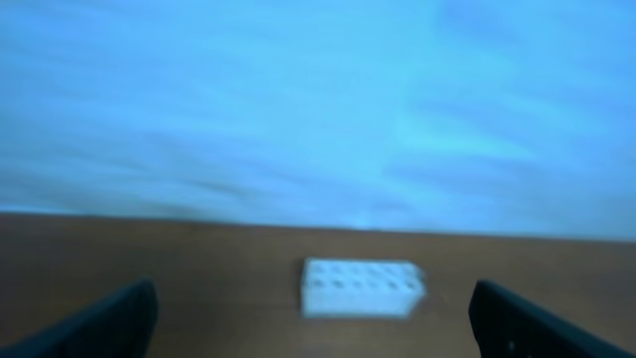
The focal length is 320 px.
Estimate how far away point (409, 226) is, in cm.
68.9
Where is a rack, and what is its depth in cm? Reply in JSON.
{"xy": [363, 288], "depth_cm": 49.0}
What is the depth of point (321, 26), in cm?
39.7
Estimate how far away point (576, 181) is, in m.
0.615
